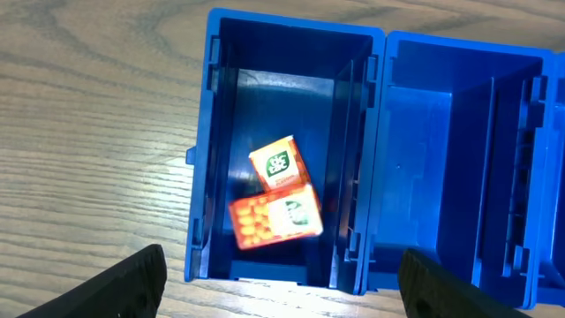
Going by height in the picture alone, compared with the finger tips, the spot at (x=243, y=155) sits higher.
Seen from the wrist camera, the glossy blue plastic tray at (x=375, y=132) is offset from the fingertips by 5.0 cm to the right.
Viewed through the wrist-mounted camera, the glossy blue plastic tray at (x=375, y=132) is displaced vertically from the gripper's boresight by 1.7 cm up.
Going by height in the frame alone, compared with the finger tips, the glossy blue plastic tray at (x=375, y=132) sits higher.
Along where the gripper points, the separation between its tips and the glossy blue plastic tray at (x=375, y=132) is 8.2 cm.
